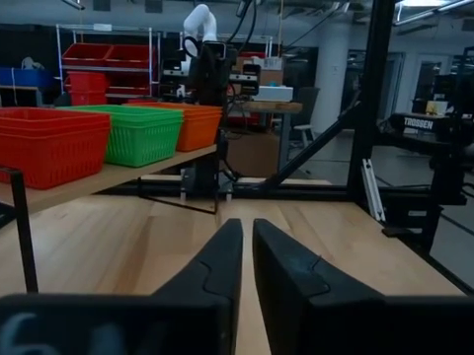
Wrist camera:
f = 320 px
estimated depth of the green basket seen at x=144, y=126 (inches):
16.4
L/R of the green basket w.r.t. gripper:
left
